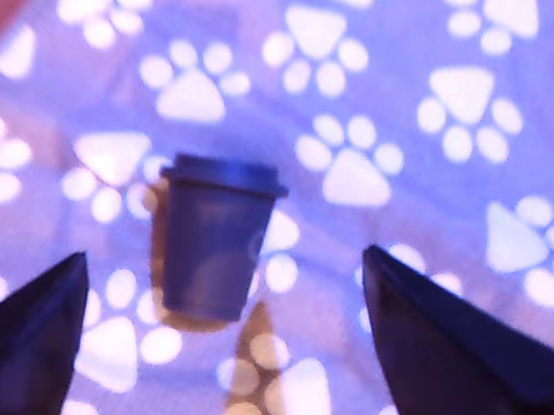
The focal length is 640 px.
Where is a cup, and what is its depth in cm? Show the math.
Location: (219, 198)
Opposite edges: (205, 318), (227, 162)
Apparent size = √((227 − 205)² + (318 − 162)²) = 158 px
True size ≈ 4.0 cm
Depth = focal length × true size / apparent size = 640 × 4.0 / 158 = 16.2 cm
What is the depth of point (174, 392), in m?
0.175
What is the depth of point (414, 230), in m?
0.189
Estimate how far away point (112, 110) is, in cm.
20.3
